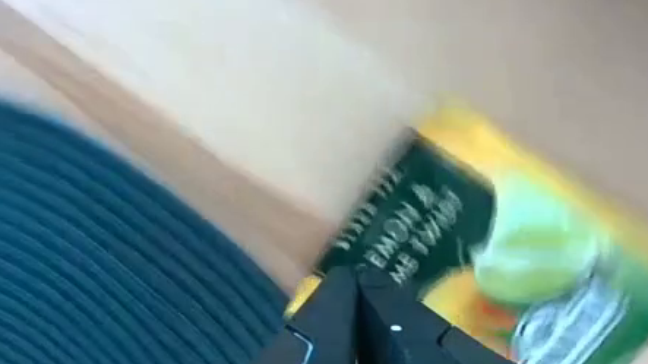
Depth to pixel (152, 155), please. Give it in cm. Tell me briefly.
Pixel (152, 155) lies at roughly 13.1 centimeters from the camera.
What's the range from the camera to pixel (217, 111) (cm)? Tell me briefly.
The depth of pixel (217, 111) is 12.8 centimeters.
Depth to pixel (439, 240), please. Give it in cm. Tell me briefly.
The picture puts pixel (439, 240) at a depth of 11.9 centimeters.
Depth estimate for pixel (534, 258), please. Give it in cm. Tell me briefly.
The camera depth at pixel (534, 258) is 11.6 centimeters.
